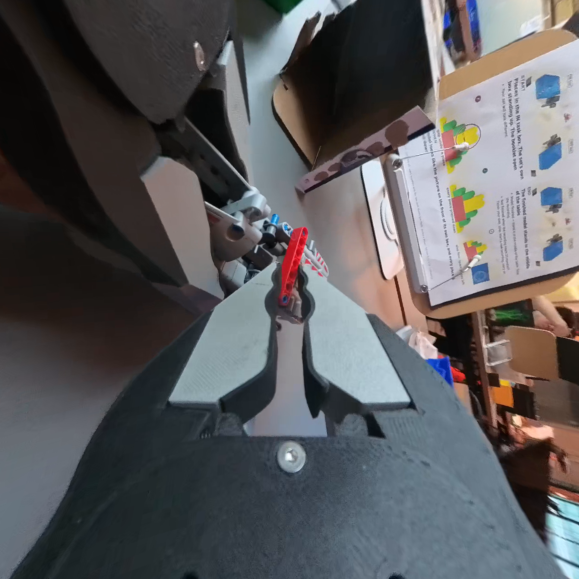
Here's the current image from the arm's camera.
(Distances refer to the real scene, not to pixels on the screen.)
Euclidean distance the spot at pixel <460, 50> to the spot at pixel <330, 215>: 202.6 cm
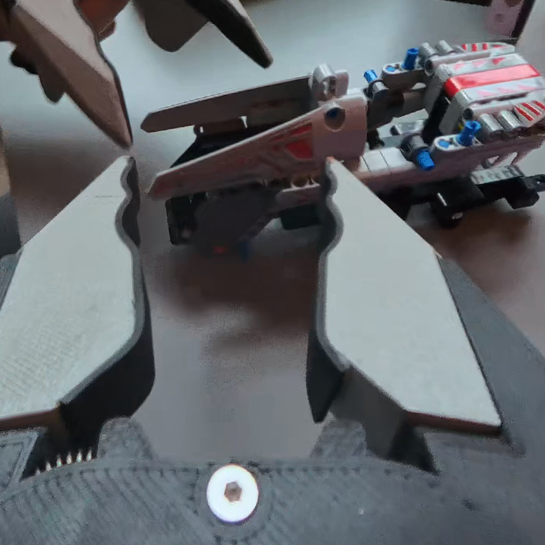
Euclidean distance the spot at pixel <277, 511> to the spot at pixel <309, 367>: 3.2 cm
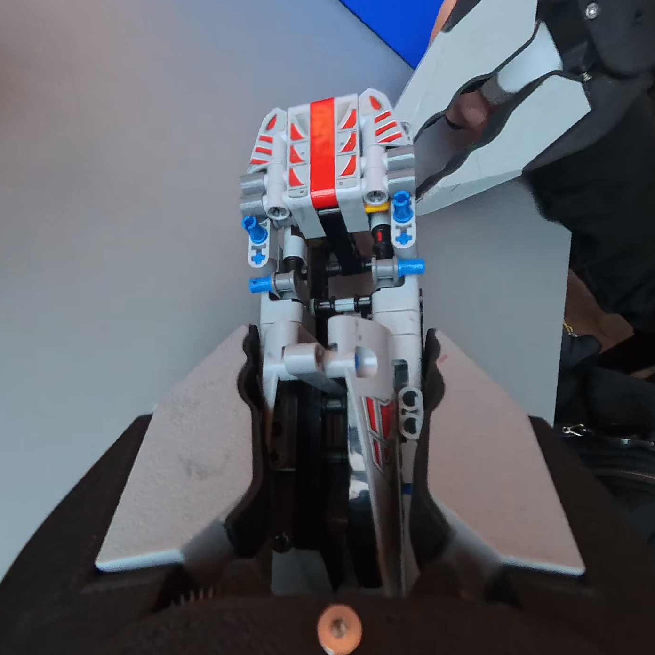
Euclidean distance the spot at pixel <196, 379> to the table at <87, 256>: 9.6 cm
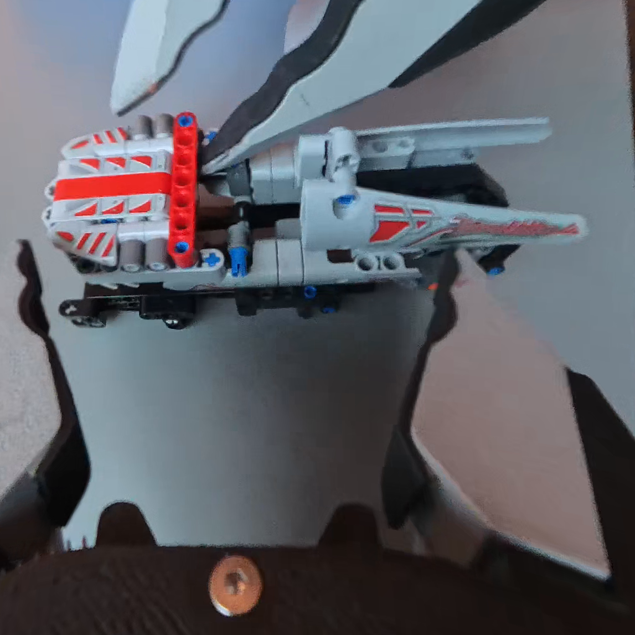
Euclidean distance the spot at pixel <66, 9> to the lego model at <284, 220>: 22.3 cm
